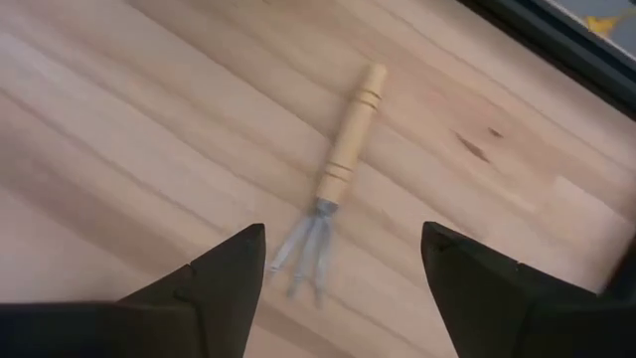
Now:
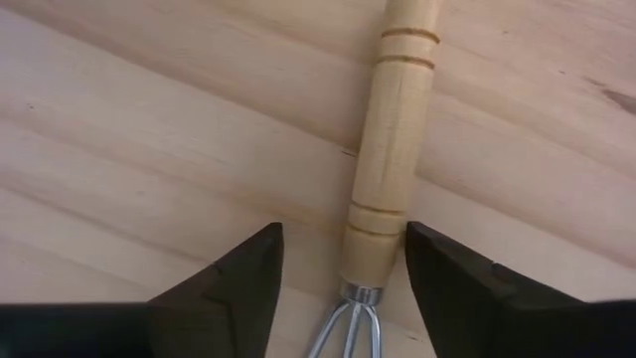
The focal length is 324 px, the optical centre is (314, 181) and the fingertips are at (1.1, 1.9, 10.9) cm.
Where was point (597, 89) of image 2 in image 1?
[456, 136]
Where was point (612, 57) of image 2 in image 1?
[465, 123]
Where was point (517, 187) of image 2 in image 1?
[411, 174]
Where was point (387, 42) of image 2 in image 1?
[357, 92]
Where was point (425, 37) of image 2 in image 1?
[374, 95]
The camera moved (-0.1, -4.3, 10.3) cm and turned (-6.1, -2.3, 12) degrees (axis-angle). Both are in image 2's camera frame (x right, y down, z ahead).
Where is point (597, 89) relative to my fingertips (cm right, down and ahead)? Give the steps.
In image 1: (456, 136)
Lens distortion: small
With the camera's turn undone = (456, 136) rotated by (6.1, 2.3, -12) degrees = (459, 68)
Disparity in x = 459 - 597 = -138 px
Pixels from centre = 459 - 314 = 145 px
Depth = (focal length * move right - pixels from centre * move ahead) / disparity = (324 * (-0.1) - 145 * 10.3) / (-138) = (-32.4 - 1493.5) / (-138) = -1525.9 / (-138) = 11.1 cm
Right of the camera = (x - centre x) * depth / focal length = (597 - 314) * 11.1 / 324 = 9.7 cm
Down from the camera = (y - centre y) * depth / focal length = (89 - 181) * 11.1 / 324 = -3.2 cm
Offset = (right, down, depth) - fingertips = (9.7, -3.2, 11.1) - (1.1, 1.9, 10.9) = (8.6, -5.1, 0.2) cm
Would the fingertips close on that exact spot? no
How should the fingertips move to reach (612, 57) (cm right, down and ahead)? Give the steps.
In image 1: (465, 123)
Lens distortion: small
With the camera's turn undone = (465, 123) rotated by (6.1, 2.3, -12) degrees = (466, 52)
Disparity in x = 466 - 612 = -146 px
Pixels from centre = 466 - 314 = 152 px
Depth = (focal length * move right - pixels from centre * move ahead) / disparity = (324 * (-0.1) - 152 * 10.3) / (-146) = (-32.4 - 1565.6) / (-146) = -1598 / (-146) = 10.9 cm
Right of the camera = (x - centre x) * depth / focal length = (612 - 314) * 10.9 / 324 = 10.0 cm
Down from the camera = (y - centre y) * depth / focal length = (57 - 181) * 10.9 / 324 = -4.2 cm
Offset = (right, down, depth) - fingertips = (10.0, -4.2, 10.9) - (1.1, 1.9, 10.9) = (8.9, -6.1, 0.0) cm
Would the fingertips close on that exact spot? no
